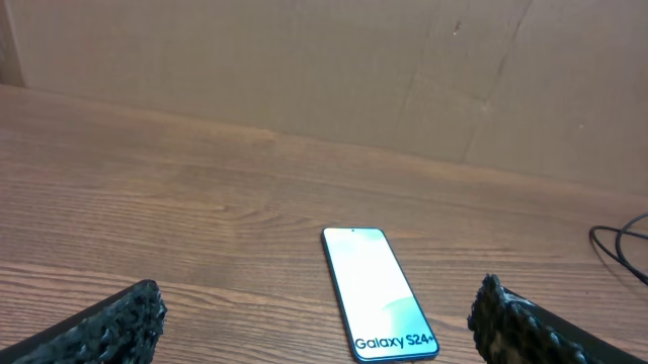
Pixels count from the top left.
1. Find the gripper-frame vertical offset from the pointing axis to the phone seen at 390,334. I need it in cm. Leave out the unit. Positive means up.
-16.5
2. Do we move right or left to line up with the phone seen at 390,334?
right
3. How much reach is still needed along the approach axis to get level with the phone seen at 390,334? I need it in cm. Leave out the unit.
12.2
